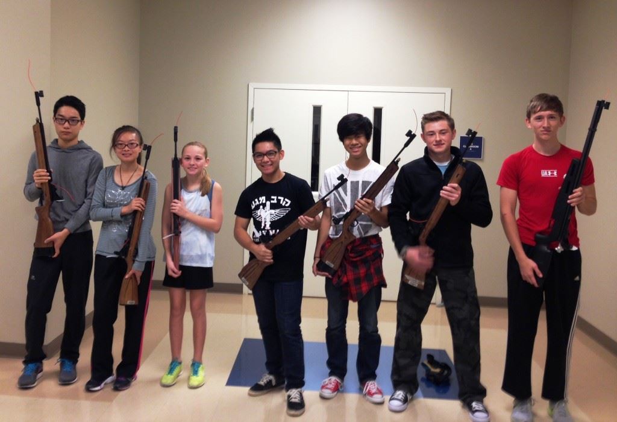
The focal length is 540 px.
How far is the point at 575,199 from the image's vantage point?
228 cm

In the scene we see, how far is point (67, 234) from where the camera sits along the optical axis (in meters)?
2.72

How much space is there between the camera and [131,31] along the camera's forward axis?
4527mm

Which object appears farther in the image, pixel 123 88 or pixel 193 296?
pixel 123 88

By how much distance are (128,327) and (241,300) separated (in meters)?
1.97

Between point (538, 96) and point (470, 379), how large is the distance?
52.7 inches

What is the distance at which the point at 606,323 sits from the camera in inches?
146

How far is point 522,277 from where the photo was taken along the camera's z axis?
2434 millimetres

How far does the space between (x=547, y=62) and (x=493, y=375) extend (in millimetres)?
2784

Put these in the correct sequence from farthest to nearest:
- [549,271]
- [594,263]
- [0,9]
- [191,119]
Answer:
[191,119] → [594,263] → [0,9] → [549,271]

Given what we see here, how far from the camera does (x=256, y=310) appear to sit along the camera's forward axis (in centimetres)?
270

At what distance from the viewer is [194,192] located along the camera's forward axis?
278 centimetres

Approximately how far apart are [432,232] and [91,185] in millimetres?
1730

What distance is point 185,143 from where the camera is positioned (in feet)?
15.6

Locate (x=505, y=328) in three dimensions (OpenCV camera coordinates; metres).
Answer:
(1.49, 0.89, 4.10)

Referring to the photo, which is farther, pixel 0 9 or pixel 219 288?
pixel 219 288

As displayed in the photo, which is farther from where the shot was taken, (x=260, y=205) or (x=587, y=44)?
(x=587, y=44)

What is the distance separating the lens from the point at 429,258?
2.40m

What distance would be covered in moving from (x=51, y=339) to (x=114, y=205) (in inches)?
43.1

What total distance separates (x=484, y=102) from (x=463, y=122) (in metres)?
0.24

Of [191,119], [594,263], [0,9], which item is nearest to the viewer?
[0,9]

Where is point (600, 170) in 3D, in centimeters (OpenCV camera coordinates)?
(213, -30, 395)

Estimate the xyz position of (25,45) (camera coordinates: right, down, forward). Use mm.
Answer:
(-1582, -923, 3025)
